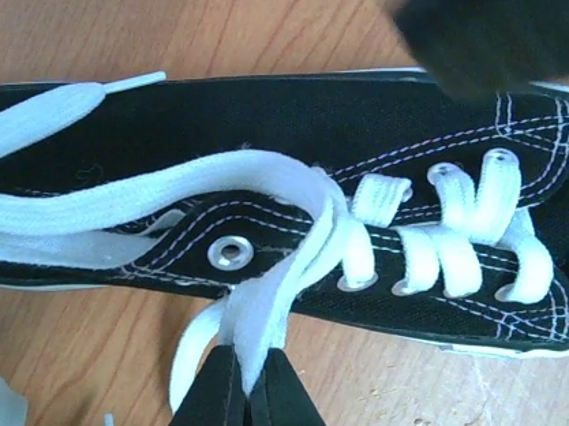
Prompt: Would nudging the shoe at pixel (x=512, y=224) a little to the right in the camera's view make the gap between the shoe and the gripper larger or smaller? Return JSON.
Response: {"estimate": "larger"}

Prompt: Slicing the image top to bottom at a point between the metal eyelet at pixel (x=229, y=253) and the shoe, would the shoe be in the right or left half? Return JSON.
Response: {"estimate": "right"}

